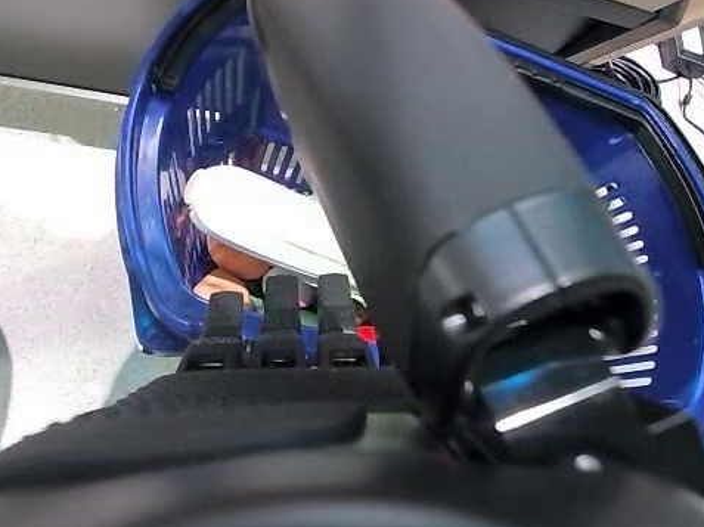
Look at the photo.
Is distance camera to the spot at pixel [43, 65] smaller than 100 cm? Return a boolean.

true

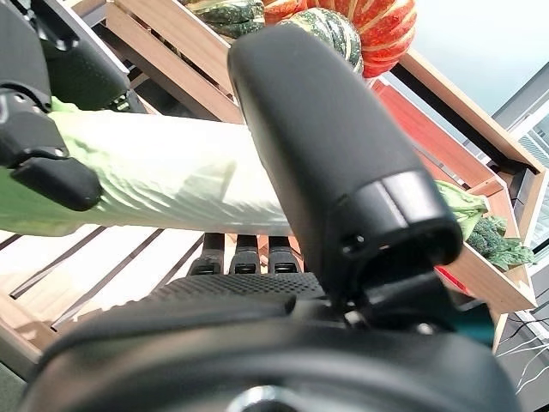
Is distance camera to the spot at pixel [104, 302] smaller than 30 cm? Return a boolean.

false

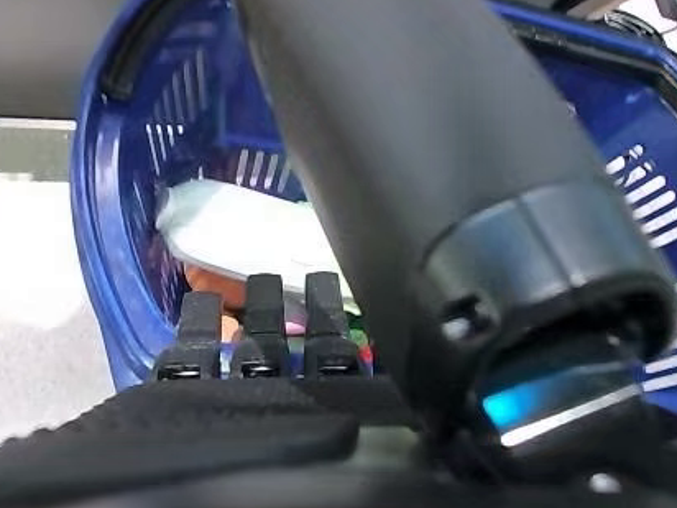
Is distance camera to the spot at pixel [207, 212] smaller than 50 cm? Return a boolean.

true

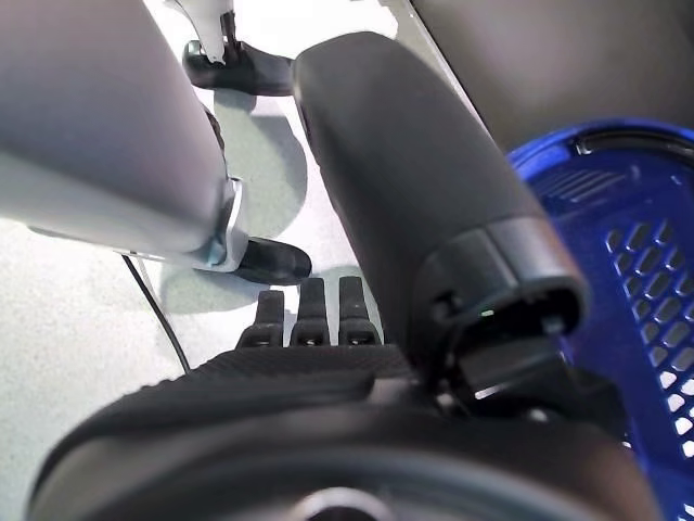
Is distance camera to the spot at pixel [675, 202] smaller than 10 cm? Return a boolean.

false

